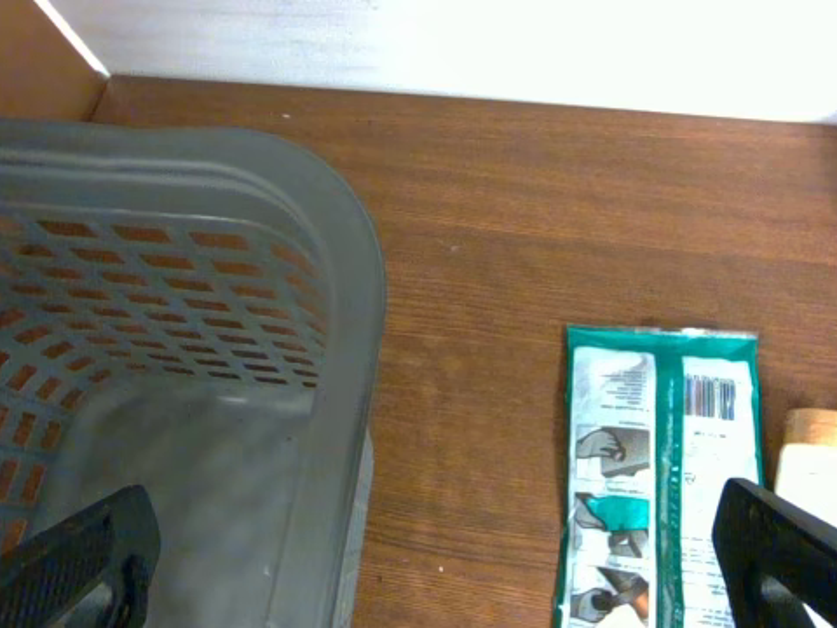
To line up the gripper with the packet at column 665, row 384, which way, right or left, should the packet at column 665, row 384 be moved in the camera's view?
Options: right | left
left
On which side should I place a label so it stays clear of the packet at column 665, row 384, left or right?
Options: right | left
left
